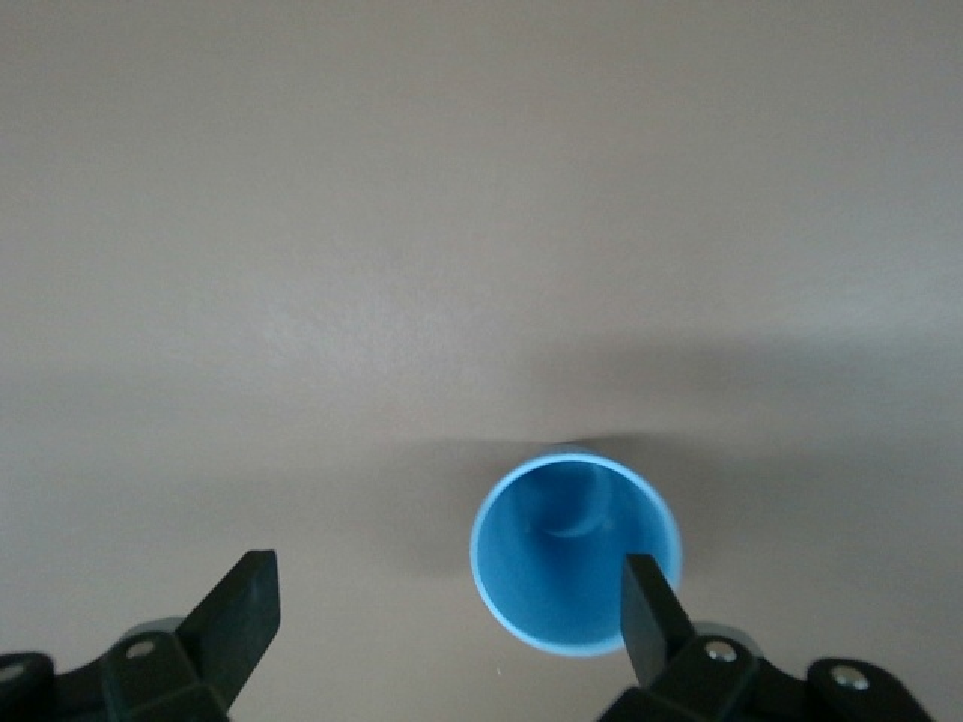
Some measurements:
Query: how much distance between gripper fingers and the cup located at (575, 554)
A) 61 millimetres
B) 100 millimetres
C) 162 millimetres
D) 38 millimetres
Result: C
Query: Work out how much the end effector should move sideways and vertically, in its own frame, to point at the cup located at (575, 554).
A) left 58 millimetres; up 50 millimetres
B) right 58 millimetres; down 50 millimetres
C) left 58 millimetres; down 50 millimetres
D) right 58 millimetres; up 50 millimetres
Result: B
